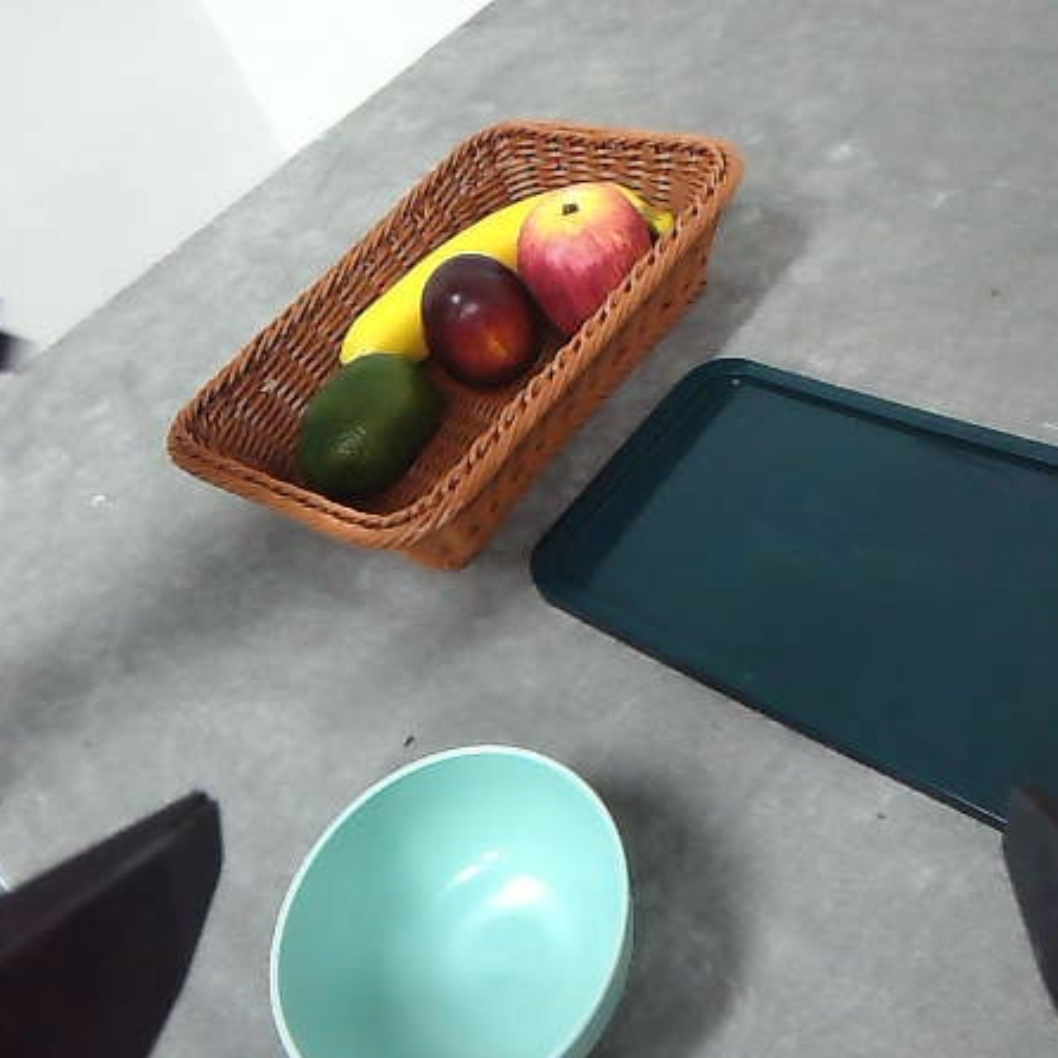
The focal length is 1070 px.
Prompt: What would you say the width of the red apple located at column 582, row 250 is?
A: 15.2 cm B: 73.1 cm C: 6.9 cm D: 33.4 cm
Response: C

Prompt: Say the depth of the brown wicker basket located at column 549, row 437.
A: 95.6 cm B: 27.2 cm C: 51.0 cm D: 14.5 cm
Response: C

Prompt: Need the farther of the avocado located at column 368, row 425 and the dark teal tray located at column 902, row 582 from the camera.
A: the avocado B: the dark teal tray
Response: A

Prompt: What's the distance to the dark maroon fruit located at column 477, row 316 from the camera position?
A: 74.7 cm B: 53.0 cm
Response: B

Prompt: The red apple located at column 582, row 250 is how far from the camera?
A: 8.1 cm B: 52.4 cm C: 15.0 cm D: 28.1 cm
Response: B

